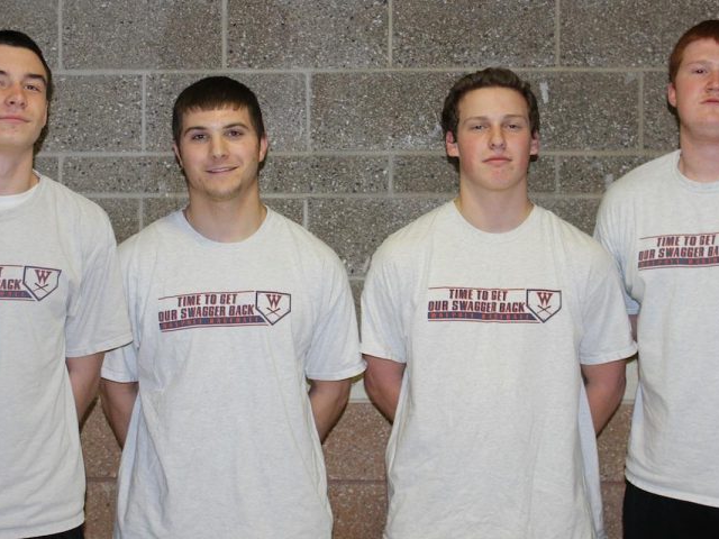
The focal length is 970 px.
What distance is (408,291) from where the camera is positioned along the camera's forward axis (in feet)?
8.56

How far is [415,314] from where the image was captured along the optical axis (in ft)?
8.45

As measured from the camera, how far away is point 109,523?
323 centimetres

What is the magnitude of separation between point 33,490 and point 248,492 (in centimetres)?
53

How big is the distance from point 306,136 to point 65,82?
84 cm

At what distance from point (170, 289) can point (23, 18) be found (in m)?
1.32

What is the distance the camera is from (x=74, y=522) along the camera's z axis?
2464mm

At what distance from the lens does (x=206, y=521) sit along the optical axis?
245cm

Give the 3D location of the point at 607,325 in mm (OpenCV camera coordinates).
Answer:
(673, 151, 2628)

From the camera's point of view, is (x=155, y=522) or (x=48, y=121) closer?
(x=155, y=522)

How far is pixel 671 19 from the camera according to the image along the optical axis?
3220 millimetres

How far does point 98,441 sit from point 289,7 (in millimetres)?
1595

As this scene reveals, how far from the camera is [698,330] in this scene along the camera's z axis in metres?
2.54

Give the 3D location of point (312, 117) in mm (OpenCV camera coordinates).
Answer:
(-158, -515, 3269)

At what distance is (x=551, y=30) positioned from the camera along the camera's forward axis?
3229mm

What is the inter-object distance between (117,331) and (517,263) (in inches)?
42.6

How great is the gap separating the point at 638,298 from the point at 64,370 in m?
1.56

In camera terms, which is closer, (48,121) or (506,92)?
(506,92)

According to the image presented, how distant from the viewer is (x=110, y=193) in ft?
10.8

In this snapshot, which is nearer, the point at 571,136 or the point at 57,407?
the point at 57,407

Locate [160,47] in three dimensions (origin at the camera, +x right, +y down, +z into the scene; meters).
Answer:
(-0.67, -0.75, 3.27)
